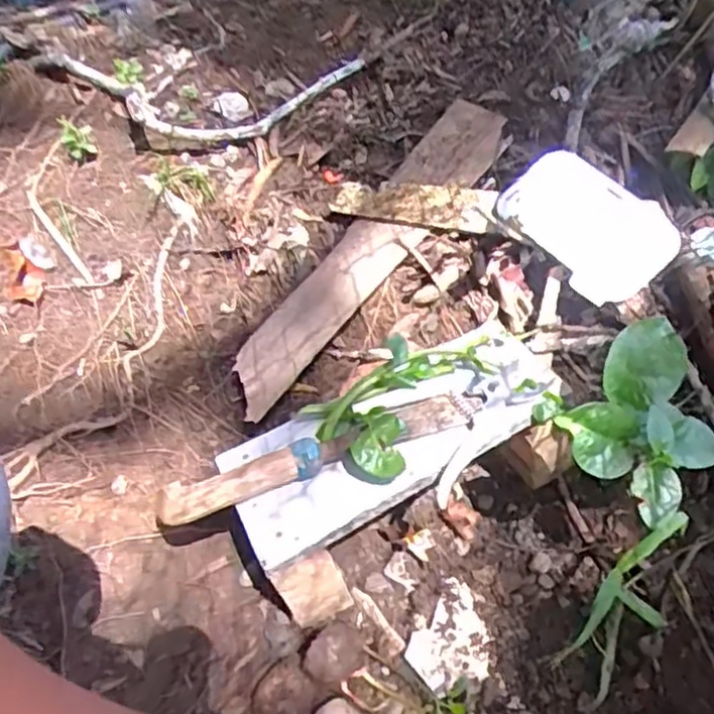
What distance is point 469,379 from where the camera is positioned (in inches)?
23.92

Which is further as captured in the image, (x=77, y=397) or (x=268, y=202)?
(x=268, y=202)

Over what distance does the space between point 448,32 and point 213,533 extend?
859 millimetres

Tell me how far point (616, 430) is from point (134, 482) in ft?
1.451

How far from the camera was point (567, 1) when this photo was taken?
110.2cm

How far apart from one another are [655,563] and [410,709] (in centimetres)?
23.4

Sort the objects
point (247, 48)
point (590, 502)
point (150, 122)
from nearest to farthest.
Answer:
point (590, 502), point (150, 122), point (247, 48)

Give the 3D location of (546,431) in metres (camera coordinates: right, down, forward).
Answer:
(0.159, 0.062, 0.600)

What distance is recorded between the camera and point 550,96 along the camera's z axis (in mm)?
1003

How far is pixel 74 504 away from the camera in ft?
2.189

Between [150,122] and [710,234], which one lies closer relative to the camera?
[710,234]

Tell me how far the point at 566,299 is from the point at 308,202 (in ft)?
1.085

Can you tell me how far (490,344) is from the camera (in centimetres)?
65.2

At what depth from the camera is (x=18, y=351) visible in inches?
29.14

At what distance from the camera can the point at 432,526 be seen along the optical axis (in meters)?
0.660

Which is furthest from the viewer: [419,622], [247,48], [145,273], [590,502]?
[247,48]

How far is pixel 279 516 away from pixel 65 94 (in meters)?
0.754

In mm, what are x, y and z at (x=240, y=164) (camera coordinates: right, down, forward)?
(-151, -249, 924)

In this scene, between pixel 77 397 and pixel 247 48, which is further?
pixel 247 48

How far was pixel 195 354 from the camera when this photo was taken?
79.8cm

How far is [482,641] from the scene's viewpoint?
0.571m

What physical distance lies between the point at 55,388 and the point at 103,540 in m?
0.184

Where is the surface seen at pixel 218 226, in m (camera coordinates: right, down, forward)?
(-0.166, -0.157, 0.854)
